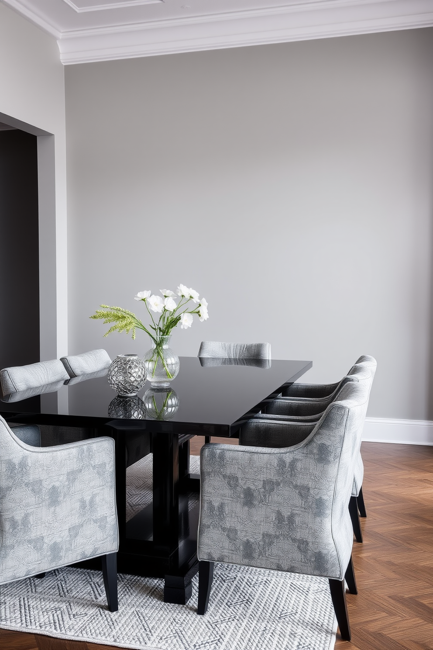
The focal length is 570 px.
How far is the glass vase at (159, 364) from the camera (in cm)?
272.3
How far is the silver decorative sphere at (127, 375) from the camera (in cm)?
249.8
